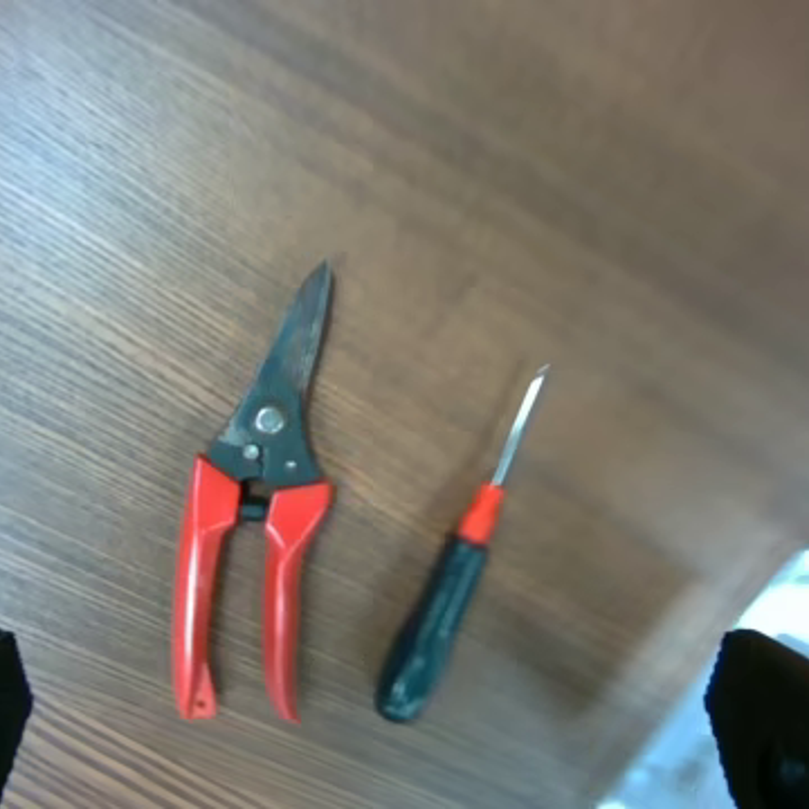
Question: What's the approach-axis offset to the red pliers from the fingertips?
Answer: 15.8 cm.

Question: For the next grasp on the red pliers, shift left or shift right?
Answer: Left.

